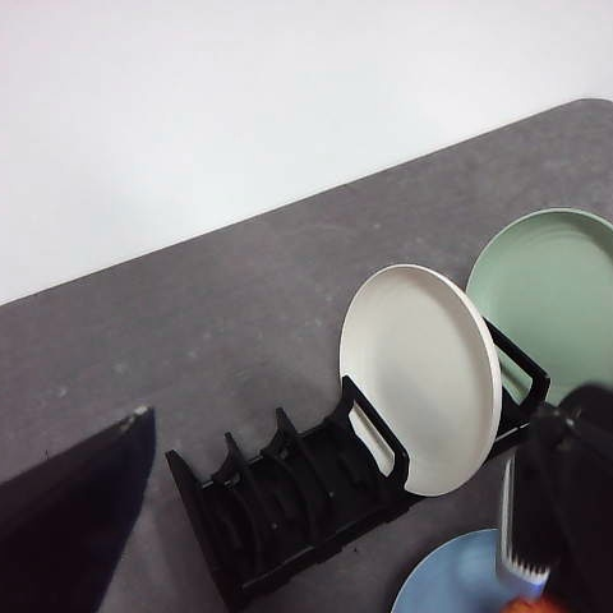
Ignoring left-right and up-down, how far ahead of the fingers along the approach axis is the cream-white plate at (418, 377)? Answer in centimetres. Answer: 35.6 centimeters
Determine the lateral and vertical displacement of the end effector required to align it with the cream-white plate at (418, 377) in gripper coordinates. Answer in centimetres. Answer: Right by 6.6 centimeters and down by 17.2 centimeters
